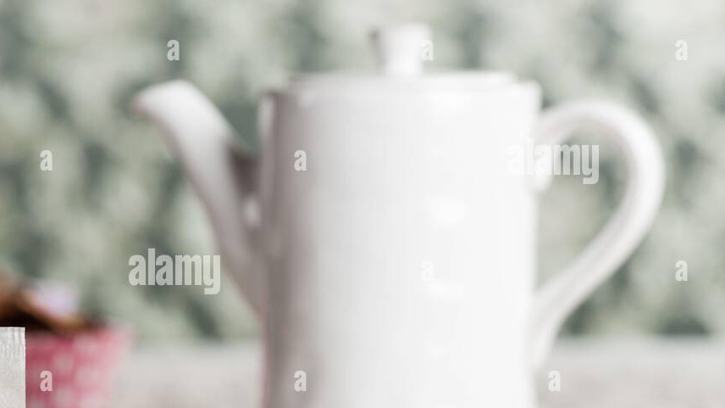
Operator: I want to know how far the white teapot at x=402, y=258 is from the teapot lid at x=406, y=66. Use centimetres.
Robot: 7.6cm
Operator: Depth estimate for the white teapot at x=402, y=258, please. Use centimetres.
Robot: 75.3cm
Operator: Length of the straight line joining point x=519, y=388 and point x=236, y=251 (centimetres)?
Robot: 12.4cm
Operator: Can you estimate how far point x=469, y=149 is from point x=456, y=117 (centimetres)?
Robot: 1.3cm
Operator: Report the depth value at the teapot lid at x=406, y=66. Use centimetres.
Robot: 77.2cm
Operator: depth from camera for point x=456, y=117
Use centimetres.
Robot: 75.4cm
Operator: Depth to point x=236, y=251, please. Use centimetres.
Robot: 80.5cm
Operator: Report the depth value at point x=469, y=149. Use centimetres.
Robot: 75.7cm
